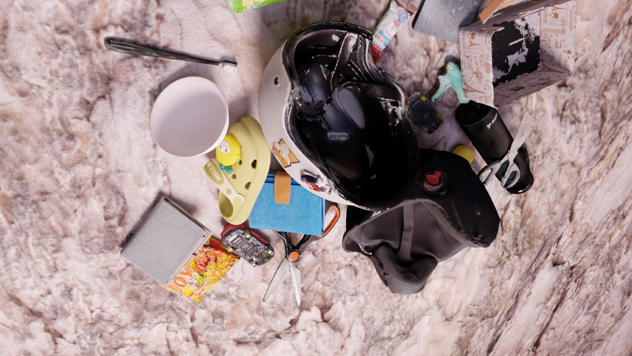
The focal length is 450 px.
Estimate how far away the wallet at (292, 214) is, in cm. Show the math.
Opposite edges: (248, 217), (324, 225)
Physical size across the line of sight ≈ 12.7 cm
Apparent size = √((324 − 248)² + (225 − 217)²) = 76 px
Distance = focal length × physical size / apparent size = 450 × 12.7 / 76 = 75.2 cm
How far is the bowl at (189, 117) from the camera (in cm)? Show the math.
Opposite edges: (189, 76), (189, 157)
Physical size across the line of sight ≈ 11.8 cm
Apparent size = 157 − 76 = 81 px
Distance = focal length × physical size / apparent size = 450 × 11.8 / 81 = 65.6 cm
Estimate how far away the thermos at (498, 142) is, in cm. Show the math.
Opposite edges: (465, 103), (528, 189)
Physical size across the line of sight ≈ 20.8 cm
Apparent size = √((528 − 465)² + (189 − 103)²) = 107 px
Distance = focal length × physical size / apparent size = 450 × 20.8 / 107 = 87.5 cm
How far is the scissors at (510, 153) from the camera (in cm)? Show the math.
Opposite edges: (542, 113), (487, 185)
Physical size across the line of sight ≈ 16.8 cm
Apparent size = √((542 − 487)² + (185 − 113)²) = 91 px
Distance = focal length × physical size / apparent size = 450 × 16.8 / 91 = 83.1 cm
